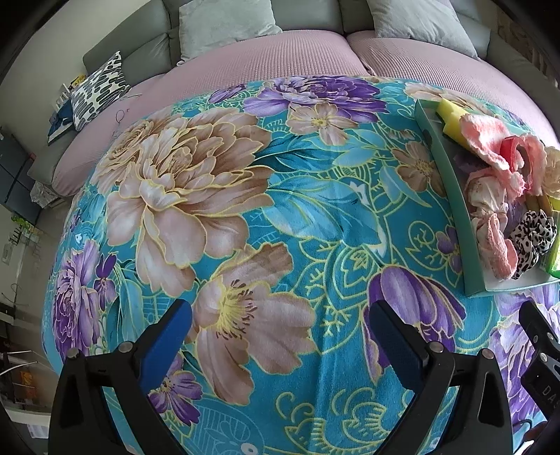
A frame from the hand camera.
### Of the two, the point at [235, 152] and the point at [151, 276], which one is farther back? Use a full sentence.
Comparing the point at [235, 152] with the point at [151, 276], the object at greater depth is the point at [235, 152].

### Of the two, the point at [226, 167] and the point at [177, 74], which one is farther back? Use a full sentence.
Comparing the point at [226, 167] with the point at [177, 74], the object at greater depth is the point at [177, 74].

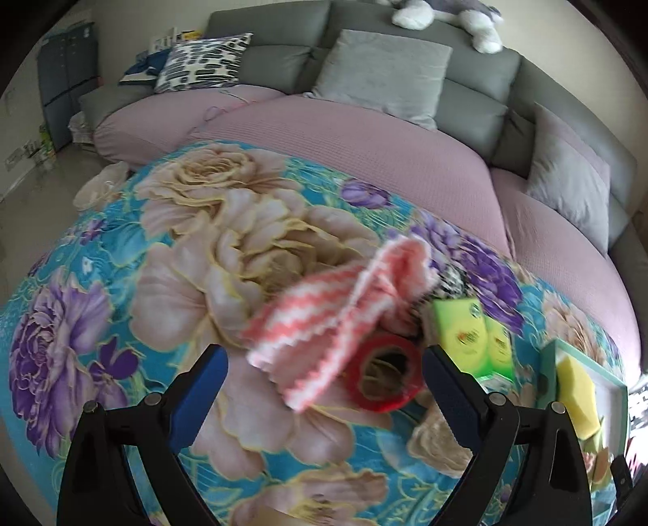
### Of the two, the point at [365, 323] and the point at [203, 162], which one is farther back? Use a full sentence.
Comparing the point at [365, 323] with the point at [203, 162], the object at greater depth is the point at [203, 162].

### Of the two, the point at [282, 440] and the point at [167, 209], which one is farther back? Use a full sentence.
Comparing the point at [282, 440] with the point at [167, 209], the object at greater depth is the point at [167, 209].

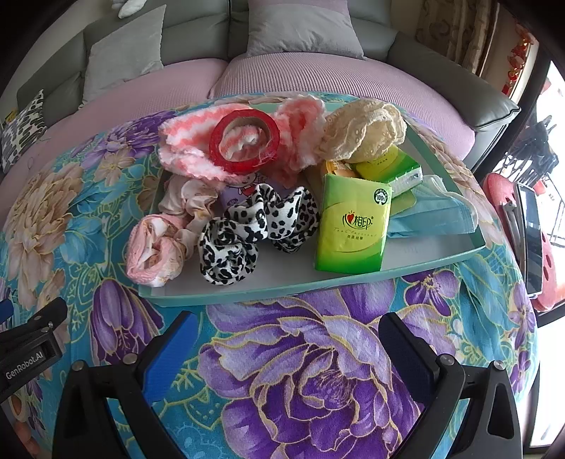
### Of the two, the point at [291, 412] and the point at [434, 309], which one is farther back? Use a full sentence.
Comparing the point at [291, 412] with the point at [434, 309], the object at greater depth is the point at [434, 309].

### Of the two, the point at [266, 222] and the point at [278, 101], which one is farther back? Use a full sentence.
Comparing the point at [266, 222] with the point at [278, 101], the object at greater depth is the point at [278, 101].

